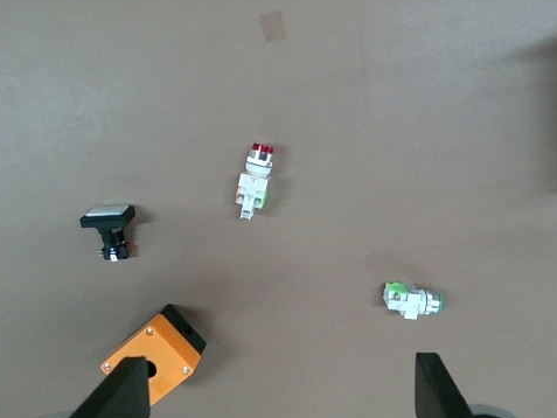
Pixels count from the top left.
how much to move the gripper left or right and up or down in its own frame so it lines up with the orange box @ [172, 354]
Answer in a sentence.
It's 14.2 cm left and 13.8 cm down in the gripper's frame.

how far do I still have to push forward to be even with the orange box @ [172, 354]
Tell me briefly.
Approx. 31.0 cm.

